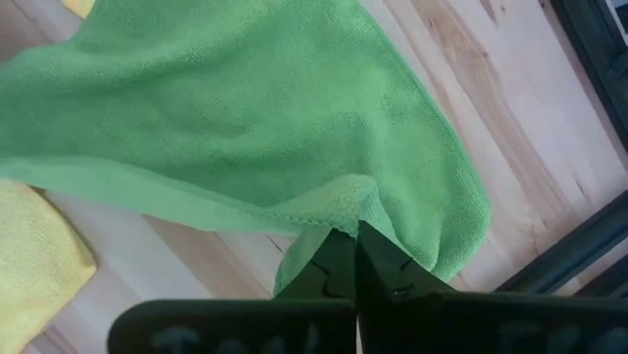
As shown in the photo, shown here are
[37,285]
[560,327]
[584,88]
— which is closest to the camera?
[560,327]

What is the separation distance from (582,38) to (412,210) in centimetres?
19.2

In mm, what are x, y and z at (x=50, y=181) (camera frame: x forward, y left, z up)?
(216, 181, -1)

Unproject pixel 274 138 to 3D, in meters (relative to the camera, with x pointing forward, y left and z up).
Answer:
(0.234, 0.030, 0.030)

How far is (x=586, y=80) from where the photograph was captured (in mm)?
266

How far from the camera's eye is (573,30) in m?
0.253

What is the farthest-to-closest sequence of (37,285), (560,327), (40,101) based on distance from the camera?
(37,285) > (40,101) > (560,327)

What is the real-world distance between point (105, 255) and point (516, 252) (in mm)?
344

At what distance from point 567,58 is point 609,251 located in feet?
0.551

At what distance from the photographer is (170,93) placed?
0.721ft

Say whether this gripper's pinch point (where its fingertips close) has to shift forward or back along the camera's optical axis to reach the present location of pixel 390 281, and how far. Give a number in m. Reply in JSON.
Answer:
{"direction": "back", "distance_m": 0.044}

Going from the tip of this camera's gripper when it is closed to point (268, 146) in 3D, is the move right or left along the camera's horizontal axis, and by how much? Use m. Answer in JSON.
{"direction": "left", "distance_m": 0.045}

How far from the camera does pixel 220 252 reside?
0.253 meters

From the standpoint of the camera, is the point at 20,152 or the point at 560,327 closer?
the point at 560,327

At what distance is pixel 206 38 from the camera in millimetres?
210

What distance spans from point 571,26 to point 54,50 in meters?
0.384

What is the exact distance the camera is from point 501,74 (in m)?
0.258

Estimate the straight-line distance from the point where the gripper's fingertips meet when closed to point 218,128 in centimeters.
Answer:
15.4

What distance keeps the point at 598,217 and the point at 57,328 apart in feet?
1.521

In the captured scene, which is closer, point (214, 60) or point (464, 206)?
point (214, 60)

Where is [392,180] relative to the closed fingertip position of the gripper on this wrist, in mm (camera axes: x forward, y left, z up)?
(140, -50, 18)

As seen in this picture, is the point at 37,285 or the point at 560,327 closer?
the point at 560,327

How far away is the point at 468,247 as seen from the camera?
25.6 cm

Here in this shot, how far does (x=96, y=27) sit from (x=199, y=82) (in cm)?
7.6

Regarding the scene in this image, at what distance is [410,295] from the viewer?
59 millimetres

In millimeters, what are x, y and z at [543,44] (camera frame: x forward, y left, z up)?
(258, -186, 110)

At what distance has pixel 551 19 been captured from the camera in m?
0.255
